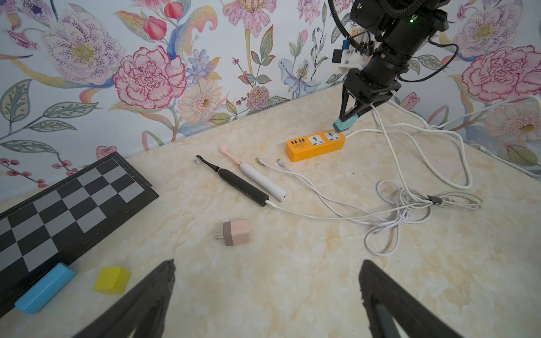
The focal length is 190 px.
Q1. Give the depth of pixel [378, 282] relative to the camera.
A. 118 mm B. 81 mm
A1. B.

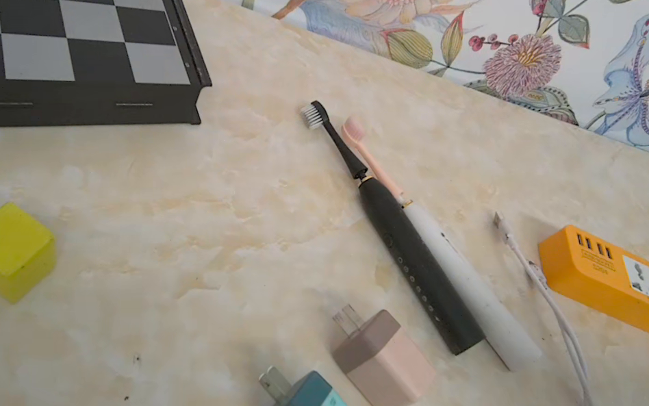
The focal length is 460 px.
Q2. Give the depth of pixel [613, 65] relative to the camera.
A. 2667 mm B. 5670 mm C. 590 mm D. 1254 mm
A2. C.

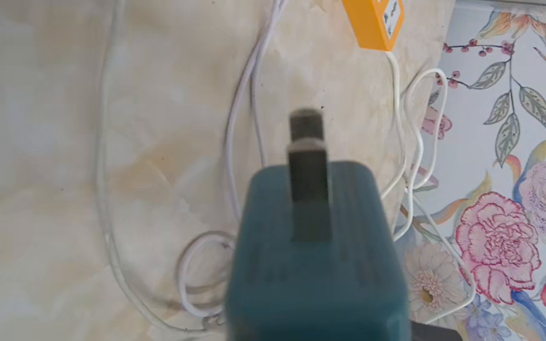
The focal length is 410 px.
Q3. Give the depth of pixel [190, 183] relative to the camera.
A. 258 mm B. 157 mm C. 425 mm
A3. A.

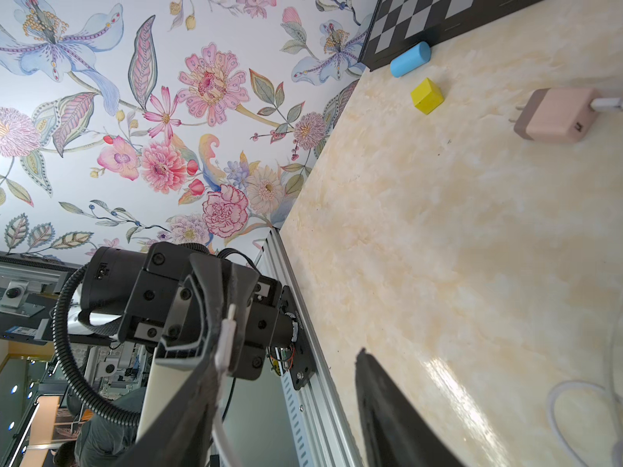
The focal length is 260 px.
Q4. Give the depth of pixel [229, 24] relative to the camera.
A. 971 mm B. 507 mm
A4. B.

